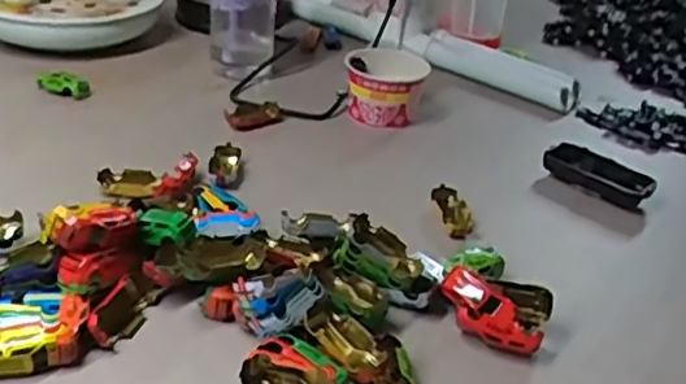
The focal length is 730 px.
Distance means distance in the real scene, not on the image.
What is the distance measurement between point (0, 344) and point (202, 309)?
5.38 inches

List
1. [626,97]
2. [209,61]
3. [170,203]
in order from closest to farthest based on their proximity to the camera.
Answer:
[170,203] → [626,97] → [209,61]

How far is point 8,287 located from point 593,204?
49.1 centimetres

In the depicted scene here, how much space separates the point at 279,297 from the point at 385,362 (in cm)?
8.6

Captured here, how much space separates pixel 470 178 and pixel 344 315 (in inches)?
9.26

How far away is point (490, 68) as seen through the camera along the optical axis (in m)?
0.84

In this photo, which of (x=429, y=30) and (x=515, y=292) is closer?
(x=515, y=292)

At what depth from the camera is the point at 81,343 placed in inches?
19.76

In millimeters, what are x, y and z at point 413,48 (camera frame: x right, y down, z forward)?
(94, -190, 967)

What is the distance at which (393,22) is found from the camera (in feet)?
3.23

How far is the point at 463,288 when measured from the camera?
532 millimetres

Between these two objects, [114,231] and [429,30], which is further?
[429,30]

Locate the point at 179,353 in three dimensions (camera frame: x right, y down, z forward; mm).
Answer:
(-113, 112, 508)

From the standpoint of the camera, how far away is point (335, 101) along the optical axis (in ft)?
2.86

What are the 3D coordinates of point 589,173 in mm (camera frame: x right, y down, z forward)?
(228, -17, 676)

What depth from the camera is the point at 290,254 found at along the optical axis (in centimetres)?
59.3

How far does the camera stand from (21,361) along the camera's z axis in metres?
0.47

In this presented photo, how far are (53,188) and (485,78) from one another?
48.9 centimetres

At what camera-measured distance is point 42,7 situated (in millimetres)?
956

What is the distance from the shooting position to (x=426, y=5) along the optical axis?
0.95 metres

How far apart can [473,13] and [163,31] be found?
45.3 cm

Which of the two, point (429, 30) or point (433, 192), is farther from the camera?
point (429, 30)

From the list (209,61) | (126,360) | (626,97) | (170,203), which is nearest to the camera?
(126,360)
